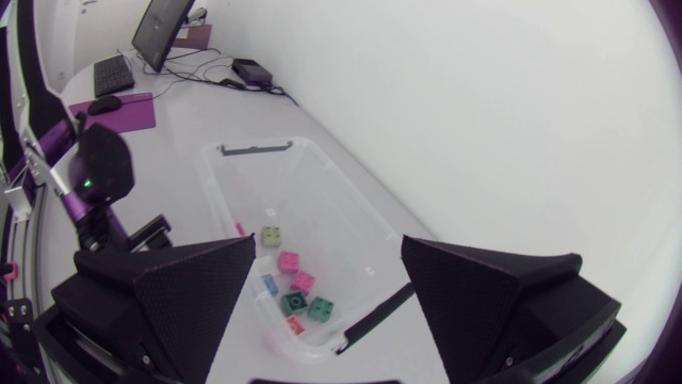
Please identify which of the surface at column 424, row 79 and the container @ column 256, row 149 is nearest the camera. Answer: container @ column 256, row 149
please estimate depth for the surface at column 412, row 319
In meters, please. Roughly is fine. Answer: 0.40
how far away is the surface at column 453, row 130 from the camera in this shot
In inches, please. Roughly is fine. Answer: 22
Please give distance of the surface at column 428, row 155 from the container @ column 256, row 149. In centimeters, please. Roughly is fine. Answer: 46
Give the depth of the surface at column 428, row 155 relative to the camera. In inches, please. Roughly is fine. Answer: 24
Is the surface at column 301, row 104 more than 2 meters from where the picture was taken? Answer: no
